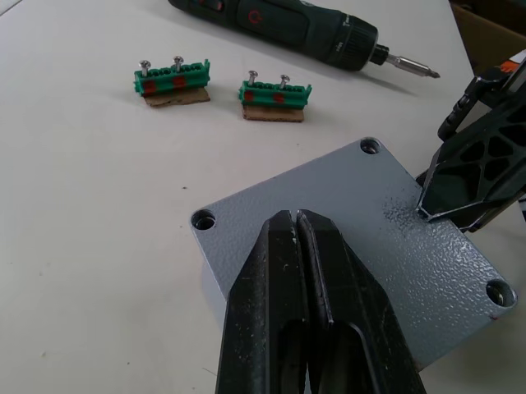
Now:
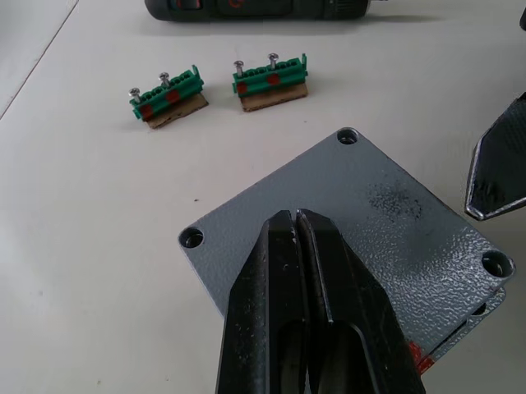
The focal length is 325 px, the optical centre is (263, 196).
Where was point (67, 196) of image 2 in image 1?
[39, 147]
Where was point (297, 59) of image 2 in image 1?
[302, 87]
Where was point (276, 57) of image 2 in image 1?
[288, 79]
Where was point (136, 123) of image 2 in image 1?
[132, 96]
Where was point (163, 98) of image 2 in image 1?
[169, 80]
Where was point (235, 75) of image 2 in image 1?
[245, 82]
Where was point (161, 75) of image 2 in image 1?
[175, 58]
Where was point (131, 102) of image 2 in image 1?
[137, 73]
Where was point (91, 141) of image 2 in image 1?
[78, 98]
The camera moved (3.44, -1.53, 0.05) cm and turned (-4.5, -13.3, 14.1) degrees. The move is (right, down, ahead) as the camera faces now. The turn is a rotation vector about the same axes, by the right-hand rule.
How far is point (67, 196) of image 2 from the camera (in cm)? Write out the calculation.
Match in image 1: (39, 147)
Lens distortion: small
Without the rotation = (39, 147) rotated by (4.5, 13.3, -14.1) degrees = (127, 170)
Parallax in x = 127 − 67 = 60 px
Pixels from centre = 127 − 263 = -136 px
Depth = (focal length × move right − pixels from centre × move ahead) / parallax = (325 × 3.44 − (-136) × 0.05) / 60 = (1118 − (-6.8)) / 60 = 1124.8 / 60 = 18.7 cm
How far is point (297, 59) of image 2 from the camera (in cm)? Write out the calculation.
Match in image 1: (302, 87)
Lens distortion: small
Without the rotation = (302, 87) rotated by (4.5, 13.3, -14.1) degrees = (350, 35)
Parallax in x = 350 − 297 = 53 px
Pixels from centre = 350 − 263 = 87 px
Depth = (focal length × move right − pixels from centre × move ahead) / parallax = (325 × 3.44 − 87 × 0.05) / 53 = (1118 − 4.35) / 53 = 1113.65 / 53 = 21.0 cm
